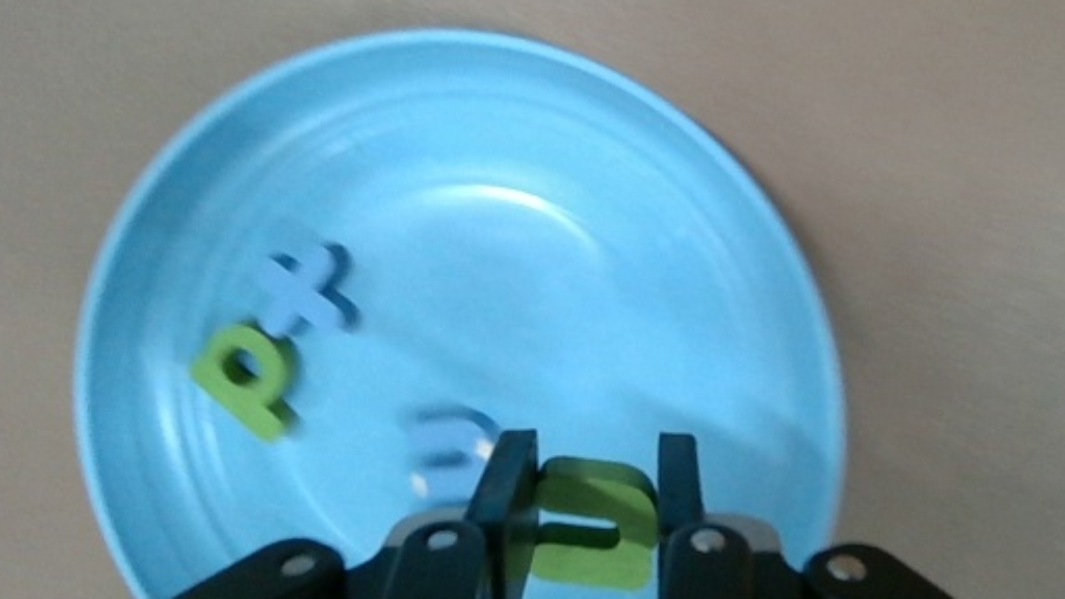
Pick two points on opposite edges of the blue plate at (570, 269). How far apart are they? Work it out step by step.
Physical span ≈ 18.8 cm
Opposite edges: (81, 331), (811, 281)
Apparent span = √((811 − 81)² + (331 − 281)²) = 732 px
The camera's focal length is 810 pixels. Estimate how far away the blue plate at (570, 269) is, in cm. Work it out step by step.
Distance from the camera = focal length × physical span / apparent span = 810 × 18.8 / 732 = 20.8 cm
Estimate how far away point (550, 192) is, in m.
0.216
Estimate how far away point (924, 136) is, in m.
0.213
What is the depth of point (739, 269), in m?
0.205
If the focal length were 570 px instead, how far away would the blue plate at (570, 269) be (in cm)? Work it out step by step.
Distance from the camera = focal length × physical span / apparent span = 570 × 18.8 / 732 = 14.6 cm
